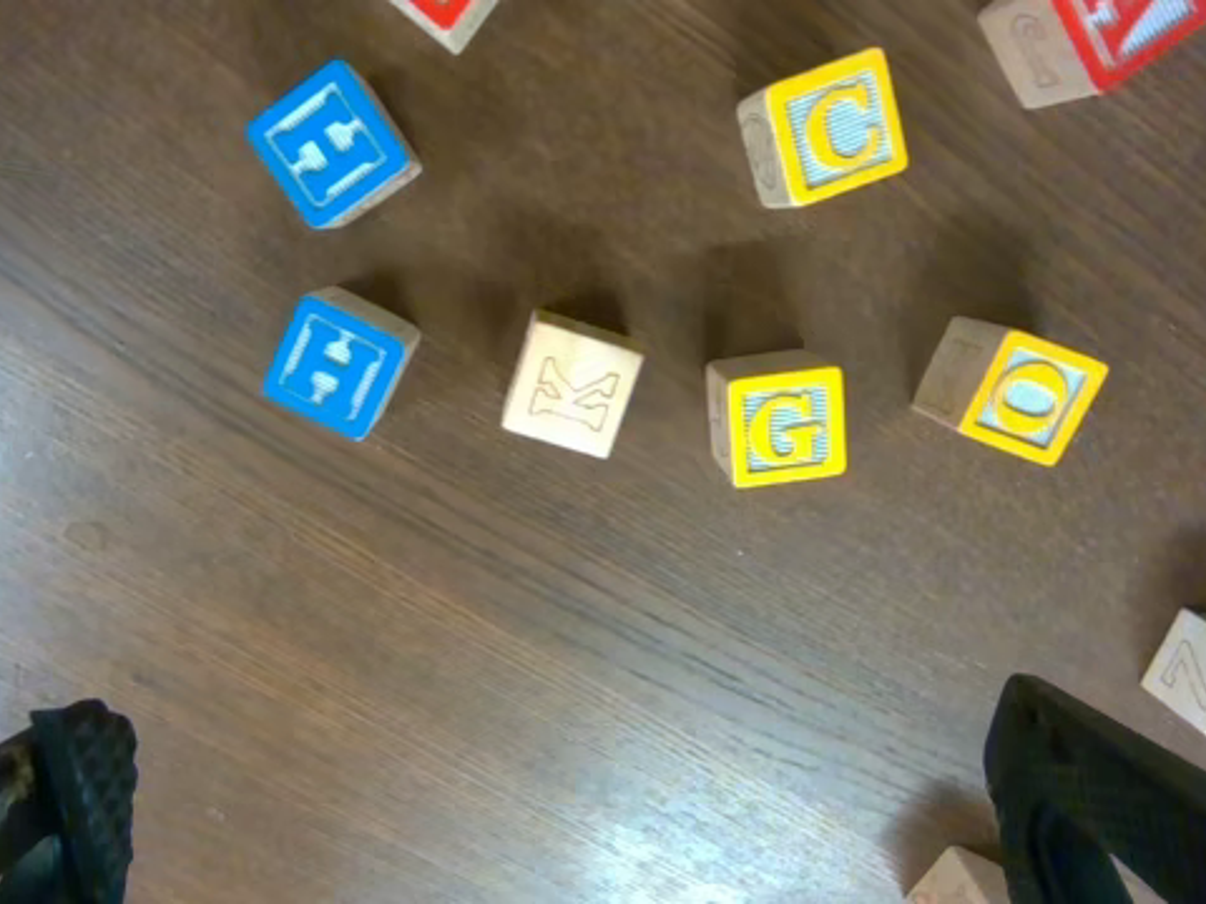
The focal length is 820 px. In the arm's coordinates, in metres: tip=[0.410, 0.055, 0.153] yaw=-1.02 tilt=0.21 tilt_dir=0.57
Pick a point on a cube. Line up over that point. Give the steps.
Cube: pixel (1006, 385)
Where the gripper would land: (535, 433)
Gap right in the image ≈ 0.126 m
Gap up in the image ≈ 0.021 m
Image right, in the arm's axes = (cos(yaw), sin(yaw)) = (cos(-1.02), sin(-1.02)) = (0.523, -0.852)
Image up, in the arm's axes = (-sin(yaw), cos(yaw)) = (0.852, 0.523)
Move = gap right × image right + gap up × image up = 0.126 × (0.523, -0.852) + 0.021 × (0.852, 0.523) = (0.084, -0.096) m
New position = tip + move = (0.410, 0.055) + (0.084, -0.096) = (0.494, -0.041) m
Length of the move = √(0.084² + (-0.096)²) = 0.128 m
Lined up already (within 0.02 m)? 0.128 ≥ 0.02, so no
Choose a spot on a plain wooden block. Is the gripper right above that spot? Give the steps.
Plain wooden block: pixel (576, 372)
Where the gripper would land: (535, 433)
Gap right in the image ≈ 0.011 m
Gap up in the image ≈ 0.024 m
Image right, in the arm's axes = (cos(yaw), sin(yaw)) = (cos(-1.02), sin(-1.02)) = (0.523, -0.852)
Image up, in the arm's axes = (-sin(yaw), cos(yaw)) = (0.852, 0.523)
Move = gap right × image right + gap up × image up = 0.011 × (0.523, -0.852) + 0.024 × (0.852, 0.523) = (0.026, 0.003) m
New position = tip + move = (0.410, 0.055) + (0.026, 0.003) = (0.436, 0.058) m
Length of the move = √(0.026² + 0.003²) = 0.026 m
Lined up (within 0.02 m)? 0.026 ≥ 0.02, so no
